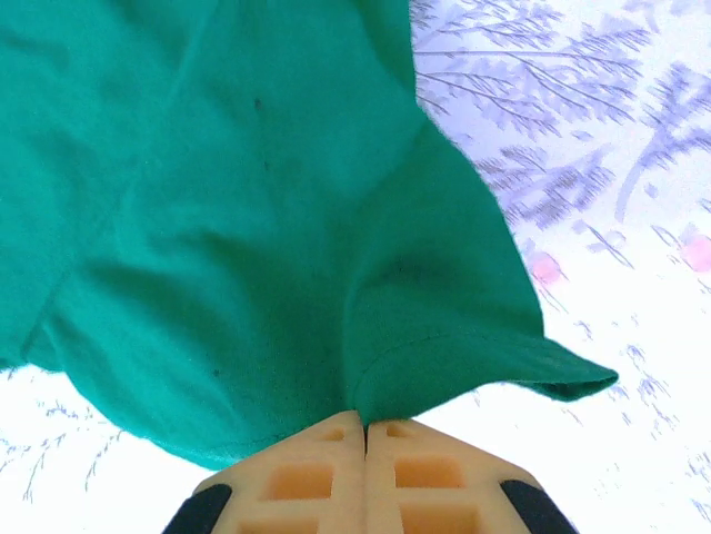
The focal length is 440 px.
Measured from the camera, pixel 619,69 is 17 centimetres away.
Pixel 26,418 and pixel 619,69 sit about 30 centimetres from each other.
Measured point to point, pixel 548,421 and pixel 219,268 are 15 centimetres apart.
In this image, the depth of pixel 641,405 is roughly 17 centimetres.
